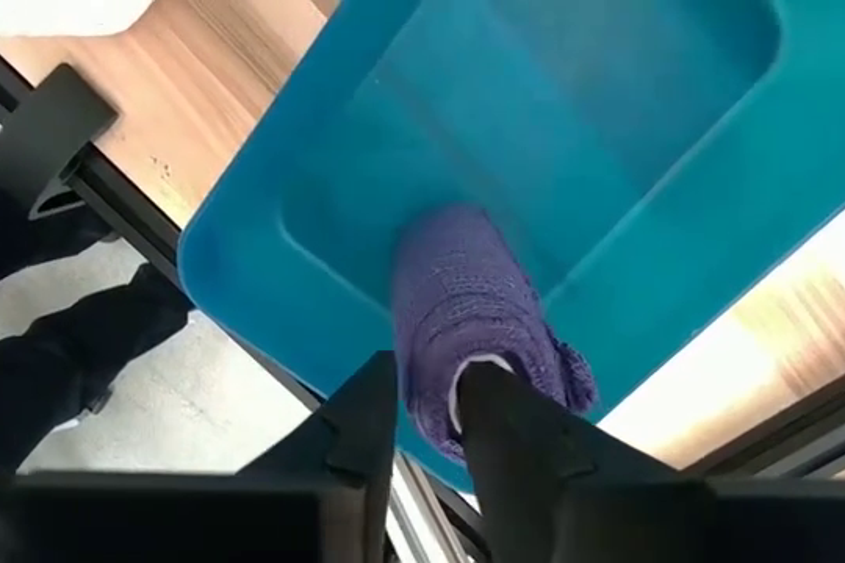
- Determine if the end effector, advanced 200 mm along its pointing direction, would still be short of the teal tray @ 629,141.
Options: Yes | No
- No
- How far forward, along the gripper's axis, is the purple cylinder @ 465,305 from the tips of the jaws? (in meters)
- 0.010 m
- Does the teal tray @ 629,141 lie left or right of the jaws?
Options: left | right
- right
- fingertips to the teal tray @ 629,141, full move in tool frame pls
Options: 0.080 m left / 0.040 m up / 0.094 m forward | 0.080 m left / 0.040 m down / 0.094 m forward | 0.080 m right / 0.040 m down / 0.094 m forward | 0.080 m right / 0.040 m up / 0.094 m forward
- 0.080 m right / 0.040 m up / 0.094 m forward
